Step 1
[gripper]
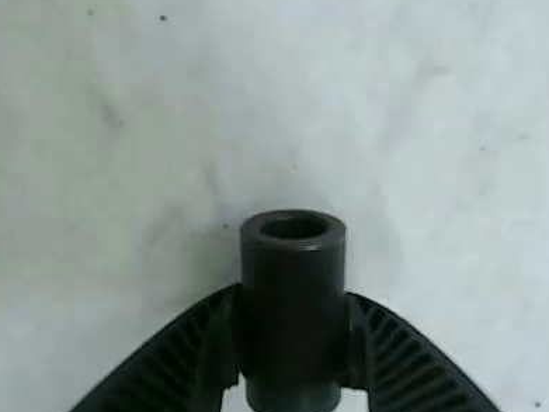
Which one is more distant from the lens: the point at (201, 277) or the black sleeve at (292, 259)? point at (201, 277)
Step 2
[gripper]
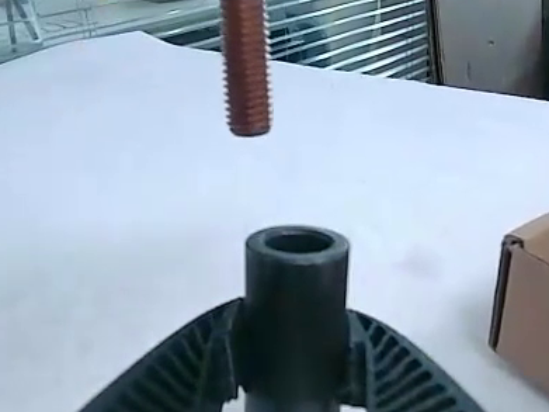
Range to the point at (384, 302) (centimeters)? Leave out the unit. 23.2
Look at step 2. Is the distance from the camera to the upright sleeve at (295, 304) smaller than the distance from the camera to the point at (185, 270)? Yes
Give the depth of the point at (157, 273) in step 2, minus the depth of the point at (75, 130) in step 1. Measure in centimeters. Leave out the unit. 11.8
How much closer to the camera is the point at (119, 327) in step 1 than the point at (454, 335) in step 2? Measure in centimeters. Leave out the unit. 6.5
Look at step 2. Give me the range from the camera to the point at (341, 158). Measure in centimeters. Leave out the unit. 34.7
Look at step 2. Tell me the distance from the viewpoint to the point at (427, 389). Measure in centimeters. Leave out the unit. 9.9
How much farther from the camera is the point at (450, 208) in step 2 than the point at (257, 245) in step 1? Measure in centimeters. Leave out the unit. 17.3
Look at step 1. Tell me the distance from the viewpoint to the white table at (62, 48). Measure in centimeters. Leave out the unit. 13.3
